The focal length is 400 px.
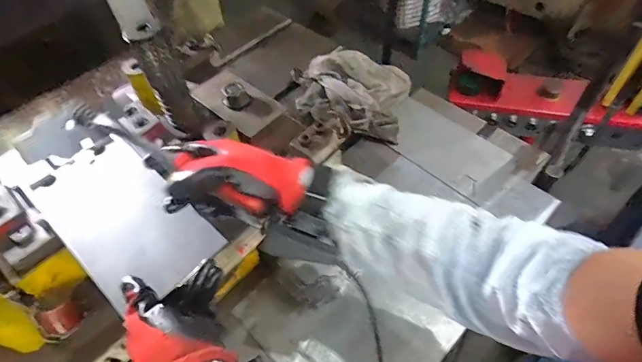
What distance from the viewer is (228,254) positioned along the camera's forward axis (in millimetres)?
534

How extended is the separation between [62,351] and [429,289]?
0.421 meters

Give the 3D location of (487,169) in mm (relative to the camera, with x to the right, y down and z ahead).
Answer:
(298, -21, 719)

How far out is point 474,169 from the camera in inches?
28.51

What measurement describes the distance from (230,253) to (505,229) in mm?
342

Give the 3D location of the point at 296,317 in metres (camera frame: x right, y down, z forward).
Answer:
(-0.036, 0.199, 0.586)

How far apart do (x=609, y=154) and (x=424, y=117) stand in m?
1.034

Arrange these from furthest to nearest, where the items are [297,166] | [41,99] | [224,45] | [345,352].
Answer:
[41,99]
[224,45]
[345,352]
[297,166]

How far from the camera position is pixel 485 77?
44.66 inches

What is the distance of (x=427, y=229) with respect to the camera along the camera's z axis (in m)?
0.347

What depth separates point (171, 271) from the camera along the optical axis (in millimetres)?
419

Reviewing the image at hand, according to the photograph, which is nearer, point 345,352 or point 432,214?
point 432,214

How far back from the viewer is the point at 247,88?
0.643 m

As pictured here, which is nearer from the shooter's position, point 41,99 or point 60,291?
point 60,291

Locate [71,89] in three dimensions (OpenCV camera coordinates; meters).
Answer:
(-0.793, -0.290, 1.276)

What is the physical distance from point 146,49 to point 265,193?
247 millimetres

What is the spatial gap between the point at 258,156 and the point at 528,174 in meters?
0.549

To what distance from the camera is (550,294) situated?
0.283 m

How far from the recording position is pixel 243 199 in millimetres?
368

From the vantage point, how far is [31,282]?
0.447 meters

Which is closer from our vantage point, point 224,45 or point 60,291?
point 60,291

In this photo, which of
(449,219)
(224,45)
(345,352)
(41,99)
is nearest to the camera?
(449,219)

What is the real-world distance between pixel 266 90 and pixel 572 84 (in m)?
0.928
